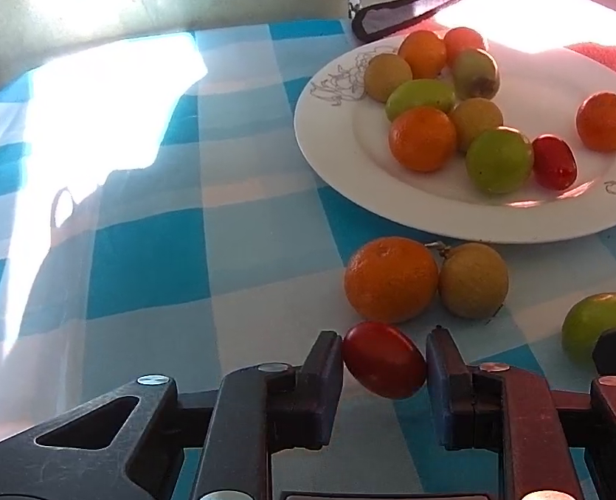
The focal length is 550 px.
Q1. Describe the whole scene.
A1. A dark gripper is at the bottom of the view, with a small, shiny red oval fruit between its jaws. Behind it, more small fruits in orange, brown and green lie on a checked blue and white tablecloth and on a white plate. Bright light falls across parts of the table.

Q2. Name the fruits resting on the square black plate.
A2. The plate is not square and black; it is white and rounded, with small orange, green, brown and red fruits on it.

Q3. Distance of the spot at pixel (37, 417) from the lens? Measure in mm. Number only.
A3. 189

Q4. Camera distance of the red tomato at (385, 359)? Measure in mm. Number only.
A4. 138

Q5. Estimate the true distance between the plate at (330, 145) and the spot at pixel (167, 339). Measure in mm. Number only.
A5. 122

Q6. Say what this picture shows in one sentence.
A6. A gripper has a small red fruit between its jaws above a blue and white checked tablecloth, near a white plate of assorted small fruits.

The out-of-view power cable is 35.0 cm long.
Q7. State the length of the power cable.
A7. 35.0 cm

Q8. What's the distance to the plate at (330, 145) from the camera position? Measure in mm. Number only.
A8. 267

